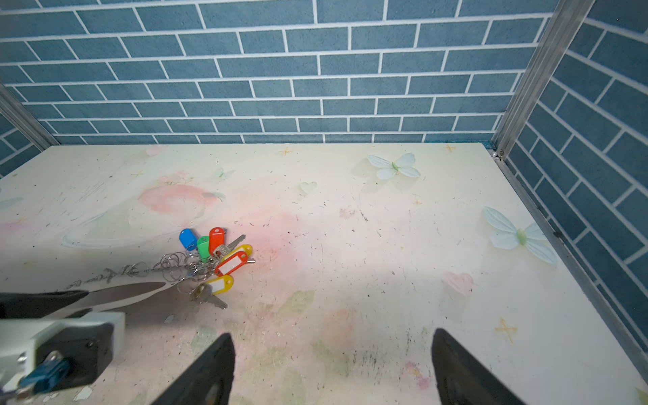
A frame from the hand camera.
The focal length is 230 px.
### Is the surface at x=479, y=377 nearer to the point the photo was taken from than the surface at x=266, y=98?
yes

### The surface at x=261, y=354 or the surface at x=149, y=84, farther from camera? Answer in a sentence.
It would be the surface at x=149, y=84.

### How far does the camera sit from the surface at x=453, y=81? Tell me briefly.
Maybe 18.6 in.

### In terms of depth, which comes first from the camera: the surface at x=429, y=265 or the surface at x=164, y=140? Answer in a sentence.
The surface at x=429, y=265 is in front.

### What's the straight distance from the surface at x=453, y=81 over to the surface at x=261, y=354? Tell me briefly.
~22.4 in

